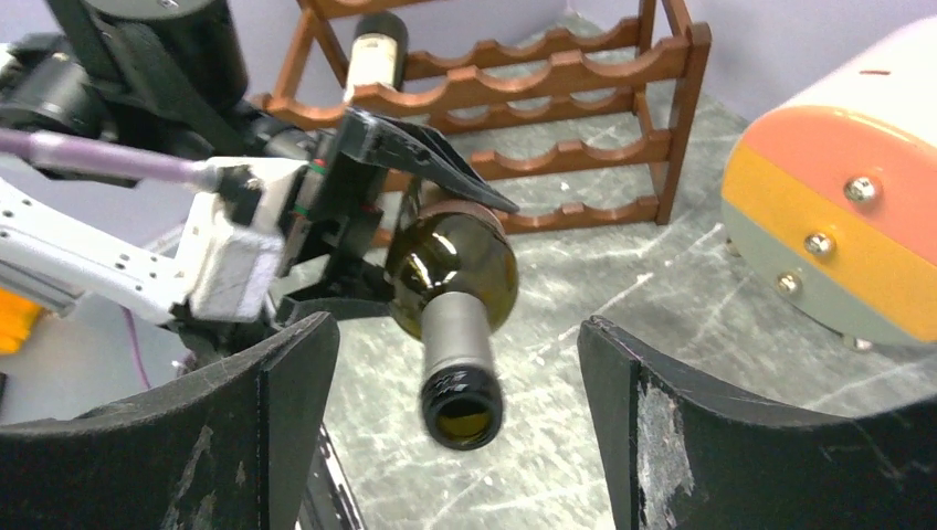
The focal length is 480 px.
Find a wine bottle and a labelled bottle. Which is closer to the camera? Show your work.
Wine bottle: at (381, 38), depth ≈ 61.8 cm
Labelled bottle: at (450, 267), depth ≈ 23.1 cm
Compare the depths: 23.1 < 61.8
Closer to the camera: labelled bottle
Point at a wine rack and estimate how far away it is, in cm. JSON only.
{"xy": [672, 57], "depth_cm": 41.8}
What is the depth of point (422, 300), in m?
0.230
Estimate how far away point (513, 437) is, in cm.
52.0
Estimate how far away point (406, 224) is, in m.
0.267
